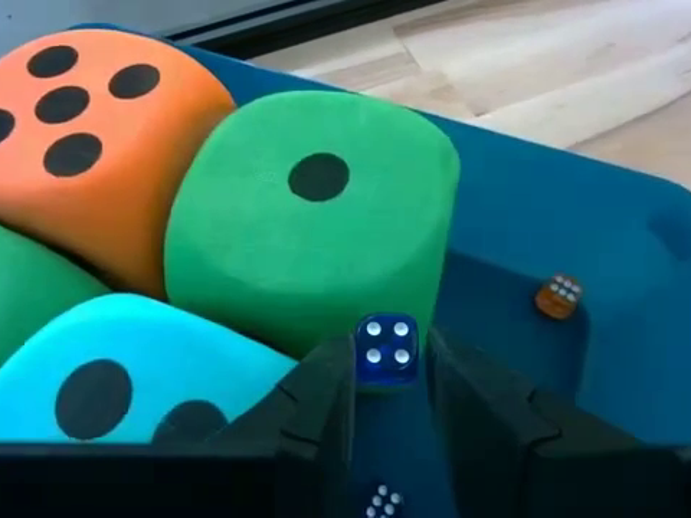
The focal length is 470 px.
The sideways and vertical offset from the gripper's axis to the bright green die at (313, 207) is 21 millimetres to the left and 26 millimetres up.
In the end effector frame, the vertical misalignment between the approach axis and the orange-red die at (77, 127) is 46 millimetres up.
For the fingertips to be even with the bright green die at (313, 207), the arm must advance 29 millimetres.
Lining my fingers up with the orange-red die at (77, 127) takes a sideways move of 94 millimetres to the left.
